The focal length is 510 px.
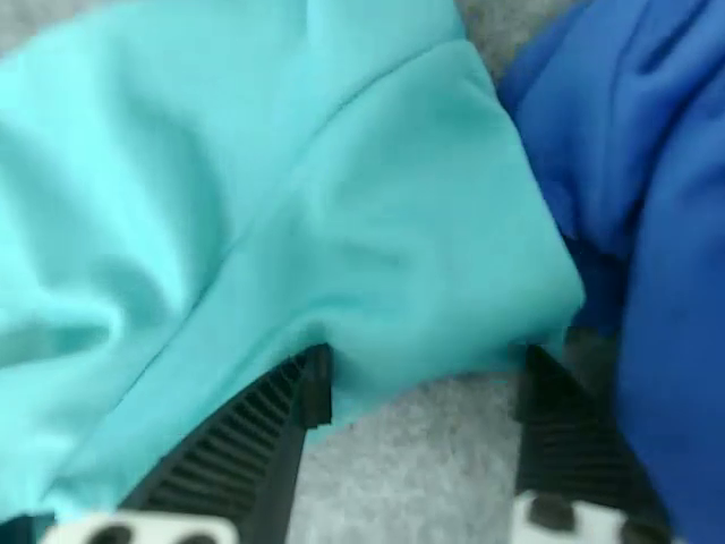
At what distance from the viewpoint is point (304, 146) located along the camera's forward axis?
123 millimetres

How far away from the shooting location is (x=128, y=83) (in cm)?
12.6

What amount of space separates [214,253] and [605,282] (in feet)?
0.304

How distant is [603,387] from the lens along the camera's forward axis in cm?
12.2

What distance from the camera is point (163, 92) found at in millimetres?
126

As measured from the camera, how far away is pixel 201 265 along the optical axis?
0.128 metres

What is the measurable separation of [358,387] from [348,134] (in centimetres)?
6.0

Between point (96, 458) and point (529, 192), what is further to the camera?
point (96, 458)

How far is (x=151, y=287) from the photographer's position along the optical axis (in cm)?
13.0

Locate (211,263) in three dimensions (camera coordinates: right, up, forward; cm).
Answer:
(-3.8, 0.2, 12.9)

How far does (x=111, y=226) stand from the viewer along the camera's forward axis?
130 mm

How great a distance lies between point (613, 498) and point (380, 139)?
0.273 ft

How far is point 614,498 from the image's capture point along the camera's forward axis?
79mm

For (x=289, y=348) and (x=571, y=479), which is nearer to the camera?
(x=571, y=479)

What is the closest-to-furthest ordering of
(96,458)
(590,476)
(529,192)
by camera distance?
(590,476)
(529,192)
(96,458)

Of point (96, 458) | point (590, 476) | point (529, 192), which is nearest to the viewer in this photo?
point (590, 476)

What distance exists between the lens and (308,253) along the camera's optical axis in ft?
0.407

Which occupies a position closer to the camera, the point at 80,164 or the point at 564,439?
the point at 564,439

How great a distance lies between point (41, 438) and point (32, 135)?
0.079 metres

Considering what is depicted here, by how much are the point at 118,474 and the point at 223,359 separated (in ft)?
0.143

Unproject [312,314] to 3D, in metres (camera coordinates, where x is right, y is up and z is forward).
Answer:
(-0.012, -0.010, 0.125)

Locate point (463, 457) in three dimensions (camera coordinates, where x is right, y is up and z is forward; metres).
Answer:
(0.026, -0.047, 0.130)
